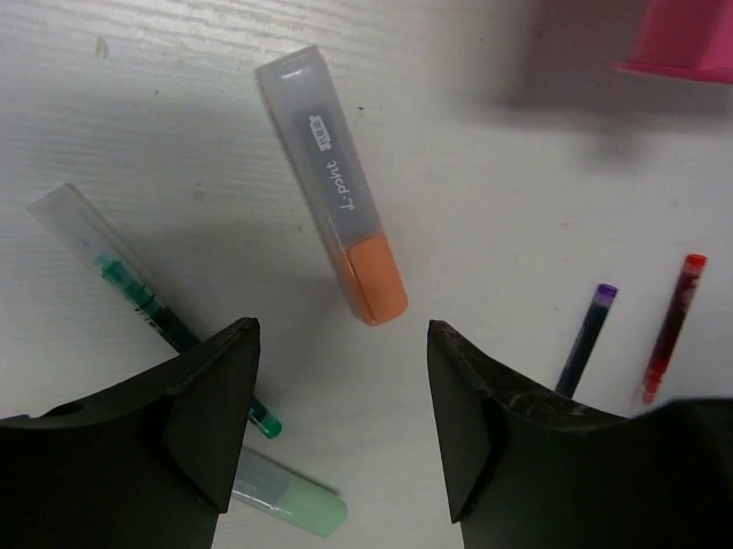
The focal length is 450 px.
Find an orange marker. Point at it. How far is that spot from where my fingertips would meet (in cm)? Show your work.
Where the fingertips would meet: at (341, 329), depth ≈ 14.9 cm
Orange marker: at (338, 245), depth ≈ 18.4 cm
Ahead = object depth − fingertip depth = 18.4 − 14.9 = 3.5 cm
Right of the fingertips ≈ -0.3 cm
Down from the fingertips ≈ -3.0 cm
Total distance = √(ahead² + right² + down²) = √(3.5² + (-0.3)² + (-3.0)²) = 4.6 cm
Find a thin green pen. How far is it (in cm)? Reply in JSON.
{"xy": [155, 315], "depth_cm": 17.6}
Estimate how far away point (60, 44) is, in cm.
13.8
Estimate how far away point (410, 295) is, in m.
0.220
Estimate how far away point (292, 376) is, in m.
0.216
